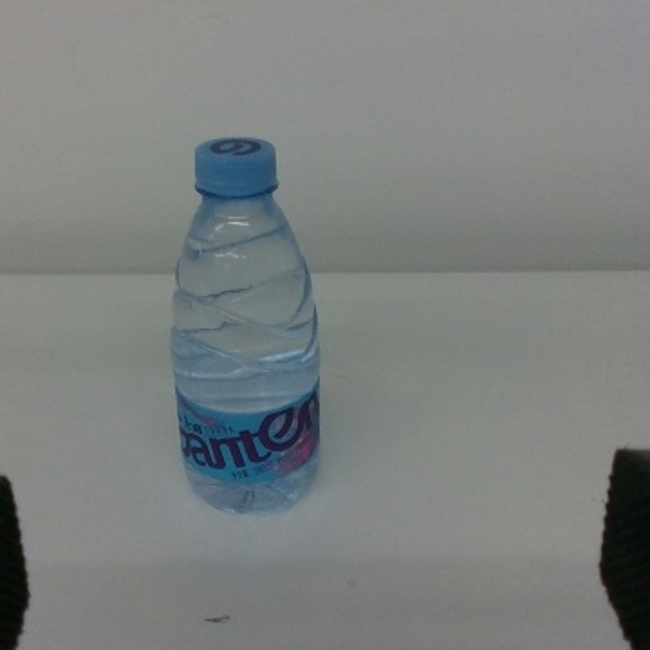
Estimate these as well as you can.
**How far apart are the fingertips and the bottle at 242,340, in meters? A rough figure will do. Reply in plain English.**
Distance from the claw tips to the bottle at 242,340 is estimated at 0.20 meters.

